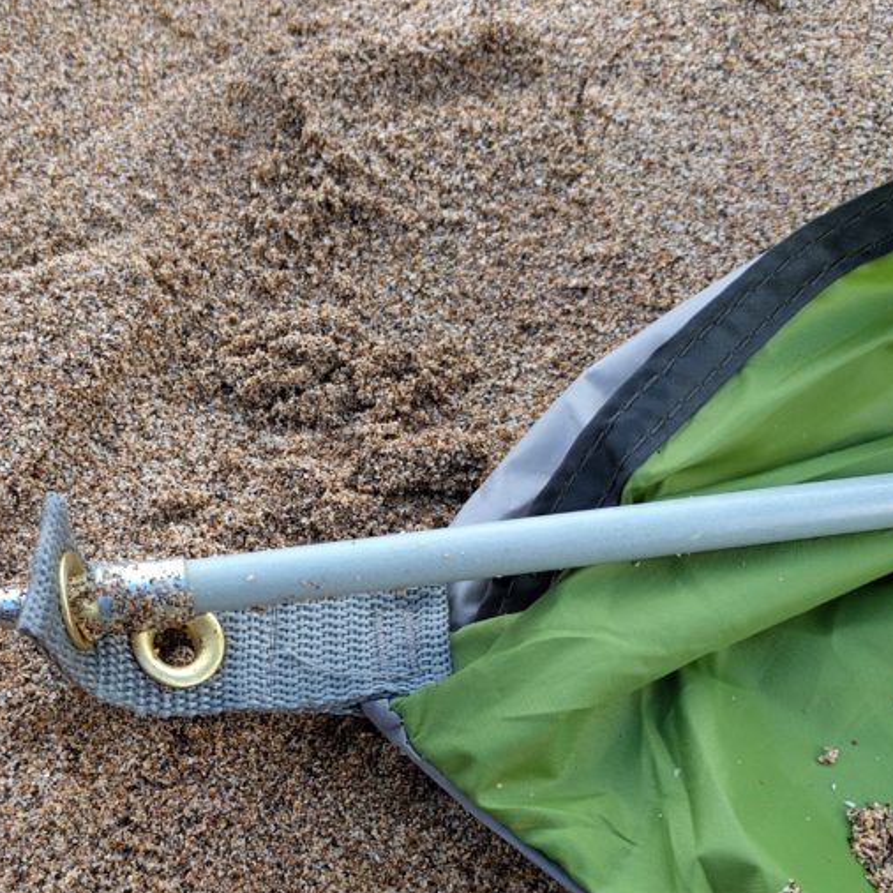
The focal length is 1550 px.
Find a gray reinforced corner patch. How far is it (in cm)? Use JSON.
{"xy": [253, 645], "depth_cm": 37.2}
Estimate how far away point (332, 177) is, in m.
0.451
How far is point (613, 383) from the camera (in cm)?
36.9
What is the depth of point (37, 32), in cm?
49.0
